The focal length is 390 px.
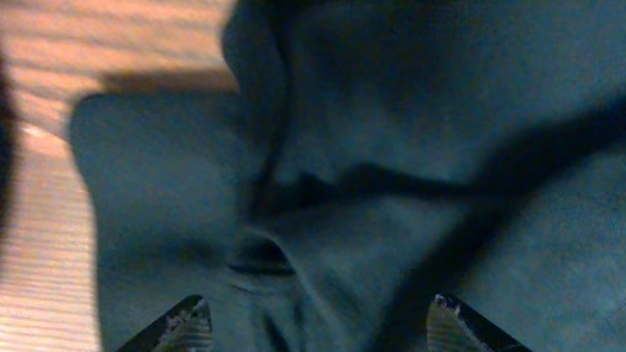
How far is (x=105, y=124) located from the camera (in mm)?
158

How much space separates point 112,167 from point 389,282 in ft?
0.406

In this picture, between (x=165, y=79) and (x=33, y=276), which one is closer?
(x=165, y=79)

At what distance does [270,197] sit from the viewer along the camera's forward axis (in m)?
0.157

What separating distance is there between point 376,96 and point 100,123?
11.1 centimetres

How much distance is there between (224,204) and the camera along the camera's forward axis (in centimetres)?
16.0

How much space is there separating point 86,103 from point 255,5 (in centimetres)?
7.9

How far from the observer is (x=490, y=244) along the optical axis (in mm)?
151

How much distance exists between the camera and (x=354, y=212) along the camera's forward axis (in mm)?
152

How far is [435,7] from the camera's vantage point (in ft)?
0.457

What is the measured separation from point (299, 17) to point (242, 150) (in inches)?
2.16

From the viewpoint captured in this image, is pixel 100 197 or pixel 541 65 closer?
pixel 541 65

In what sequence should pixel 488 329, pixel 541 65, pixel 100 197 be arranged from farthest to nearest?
1. pixel 100 197
2. pixel 541 65
3. pixel 488 329

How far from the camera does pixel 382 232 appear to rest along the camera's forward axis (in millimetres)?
153

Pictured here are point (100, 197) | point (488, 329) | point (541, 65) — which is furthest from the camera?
point (100, 197)

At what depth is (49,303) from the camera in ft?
0.579

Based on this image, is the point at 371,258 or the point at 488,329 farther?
the point at 371,258

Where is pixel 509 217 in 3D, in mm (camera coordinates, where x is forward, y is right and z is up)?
(149, 77, -16)

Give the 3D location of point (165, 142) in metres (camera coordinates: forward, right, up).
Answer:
(0.157, -0.060, 0.013)

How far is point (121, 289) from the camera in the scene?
17.2 centimetres

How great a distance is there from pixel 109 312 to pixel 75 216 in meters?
0.045

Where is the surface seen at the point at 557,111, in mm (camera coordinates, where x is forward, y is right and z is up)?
(142, 92, 24)

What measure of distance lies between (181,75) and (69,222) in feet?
0.268
